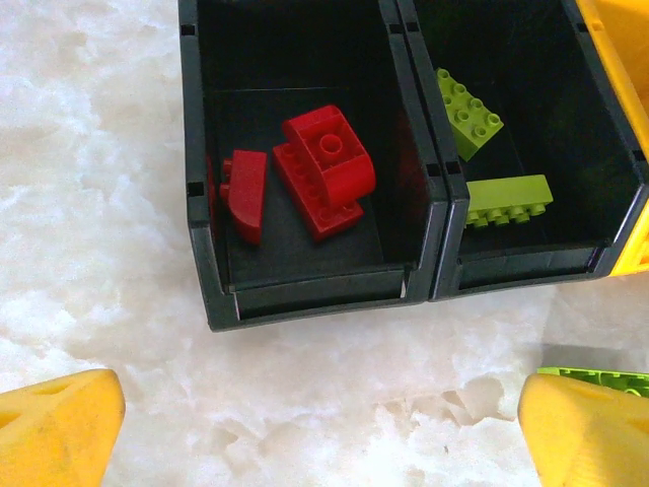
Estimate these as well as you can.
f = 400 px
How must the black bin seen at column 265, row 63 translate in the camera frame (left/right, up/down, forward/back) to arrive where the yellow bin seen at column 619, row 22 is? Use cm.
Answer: right: 23.9, then up: 3.1, then forward: 0.7
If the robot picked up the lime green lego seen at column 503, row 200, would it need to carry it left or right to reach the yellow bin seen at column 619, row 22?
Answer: right
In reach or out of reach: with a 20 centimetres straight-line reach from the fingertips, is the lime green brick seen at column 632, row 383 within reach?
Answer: no
